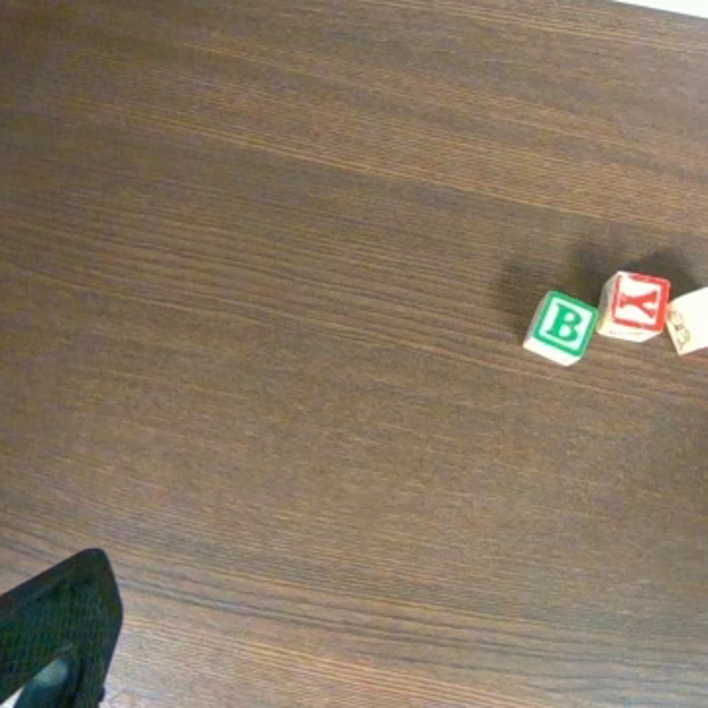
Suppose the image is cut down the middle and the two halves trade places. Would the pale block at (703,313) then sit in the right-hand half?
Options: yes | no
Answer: no
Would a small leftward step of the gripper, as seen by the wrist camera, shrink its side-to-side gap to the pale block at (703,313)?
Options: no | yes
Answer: no
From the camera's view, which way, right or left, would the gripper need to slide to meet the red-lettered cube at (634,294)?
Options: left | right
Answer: right
